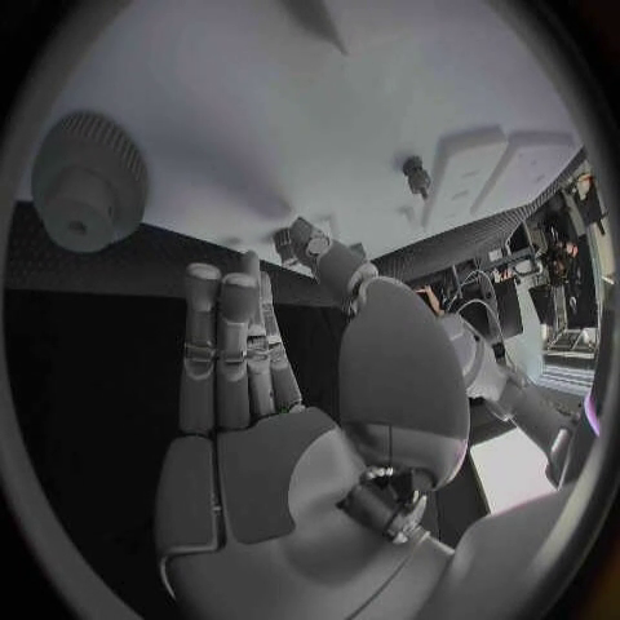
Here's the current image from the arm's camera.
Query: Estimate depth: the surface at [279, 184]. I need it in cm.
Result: 8.6cm
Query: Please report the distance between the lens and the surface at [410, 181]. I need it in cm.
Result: 8.4cm
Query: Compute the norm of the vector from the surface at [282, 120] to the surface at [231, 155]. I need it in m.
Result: 0.025m
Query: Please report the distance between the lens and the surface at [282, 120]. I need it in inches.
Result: 2.1in
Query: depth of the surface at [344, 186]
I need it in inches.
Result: 3.9in
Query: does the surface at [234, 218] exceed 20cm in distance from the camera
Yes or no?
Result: no
